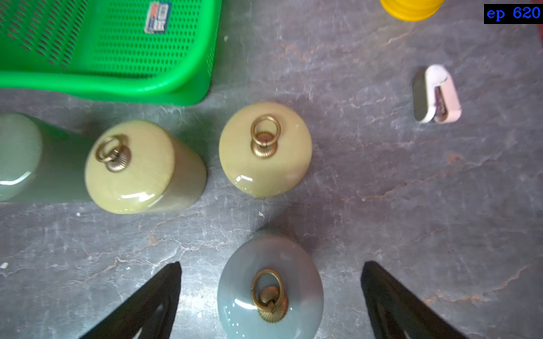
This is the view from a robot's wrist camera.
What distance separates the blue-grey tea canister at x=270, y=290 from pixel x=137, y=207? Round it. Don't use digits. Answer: Twelve centimetres.
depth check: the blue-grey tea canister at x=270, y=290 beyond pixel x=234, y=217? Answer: No.
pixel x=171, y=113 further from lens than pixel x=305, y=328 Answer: Yes.
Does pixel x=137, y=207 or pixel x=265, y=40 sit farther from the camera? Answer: Pixel x=265, y=40.
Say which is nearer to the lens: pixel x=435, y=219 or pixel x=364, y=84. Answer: Pixel x=435, y=219.
